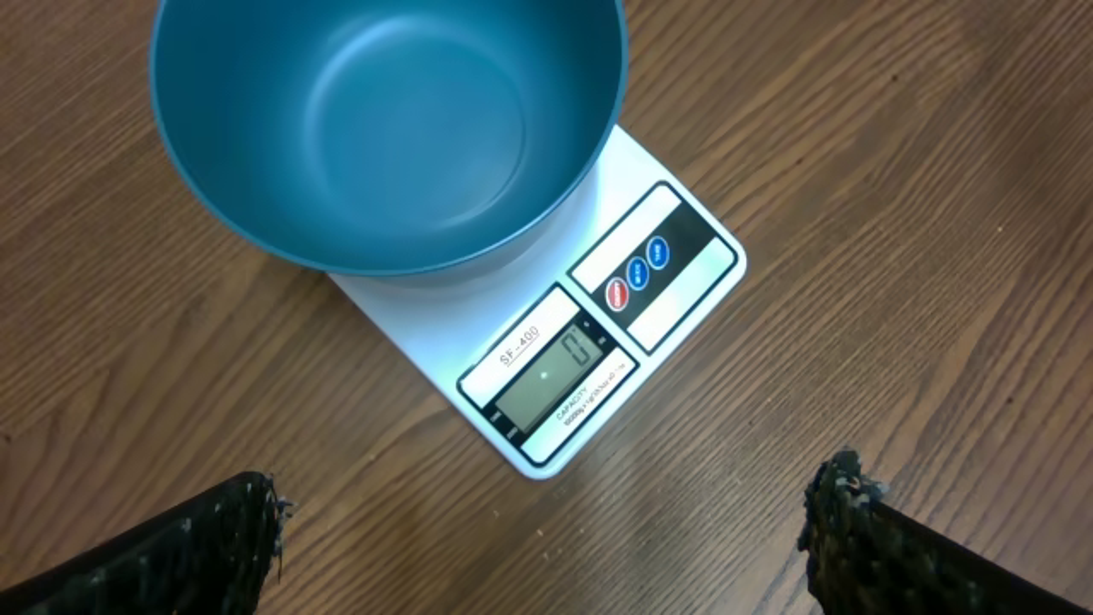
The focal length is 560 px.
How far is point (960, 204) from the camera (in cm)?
29.4
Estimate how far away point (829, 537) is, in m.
0.090
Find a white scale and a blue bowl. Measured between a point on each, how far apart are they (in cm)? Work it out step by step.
White scale: pixel (537, 339), depth: about 25.7 cm
Blue bowl: pixel (385, 127), depth: about 25.6 cm
Offset in the image plane: about 12.1 cm
Depth offset = 25.7 - 25.6 = 0.1 cm
Distance = sqrt(offset in the image plane^2 + depth offset^2) = sqrt(12.1^2 + 0.1^2) = 12.1 cm
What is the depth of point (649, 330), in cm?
26.3
